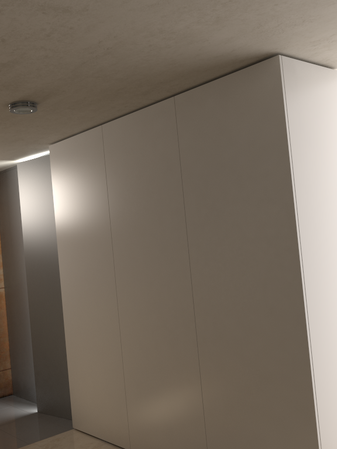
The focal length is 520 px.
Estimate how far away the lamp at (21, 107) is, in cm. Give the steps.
Opposite edges: (9, 107), (37, 107)
Physical size ~ 17.9 cm
Size in pixels = 37 - 9 = 28 px
Depth = focal length * physical size / size in pixels = 520 * 17.9 / 28 = 332.4 cm
